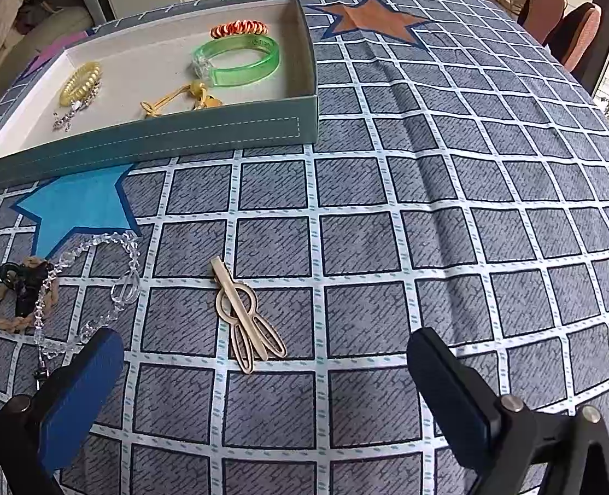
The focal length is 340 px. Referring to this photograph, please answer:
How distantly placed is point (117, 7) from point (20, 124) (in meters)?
0.933

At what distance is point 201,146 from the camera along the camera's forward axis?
0.196 metres

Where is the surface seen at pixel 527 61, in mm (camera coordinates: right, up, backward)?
(255, 198, -269)

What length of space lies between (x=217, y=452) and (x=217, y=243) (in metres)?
0.102

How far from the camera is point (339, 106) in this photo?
22.2cm

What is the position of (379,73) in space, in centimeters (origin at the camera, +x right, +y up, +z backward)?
(6.4, 13.9, -24.3)

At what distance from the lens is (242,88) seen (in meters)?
0.235

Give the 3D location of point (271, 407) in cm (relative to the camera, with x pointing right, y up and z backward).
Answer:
(-1.2, -6.6, -12.7)

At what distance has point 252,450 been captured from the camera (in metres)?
0.118

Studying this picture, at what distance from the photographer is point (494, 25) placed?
317mm

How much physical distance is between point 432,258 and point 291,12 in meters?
0.292

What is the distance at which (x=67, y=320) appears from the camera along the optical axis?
147 millimetres

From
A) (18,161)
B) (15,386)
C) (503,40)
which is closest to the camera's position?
(15,386)

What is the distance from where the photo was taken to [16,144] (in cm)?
22.8

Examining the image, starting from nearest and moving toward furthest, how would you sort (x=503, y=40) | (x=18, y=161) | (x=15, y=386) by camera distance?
(x=15, y=386)
(x=18, y=161)
(x=503, y=40)

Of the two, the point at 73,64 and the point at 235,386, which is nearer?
the point at 235,386

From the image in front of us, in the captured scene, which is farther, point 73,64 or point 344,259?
point 73,64

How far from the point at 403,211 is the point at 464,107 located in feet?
0.398

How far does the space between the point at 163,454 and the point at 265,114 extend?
0.181 metres

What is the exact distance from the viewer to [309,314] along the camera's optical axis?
14.9 cm

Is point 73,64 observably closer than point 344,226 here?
No

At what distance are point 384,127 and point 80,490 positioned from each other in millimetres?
273

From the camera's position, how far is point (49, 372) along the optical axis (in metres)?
0.131
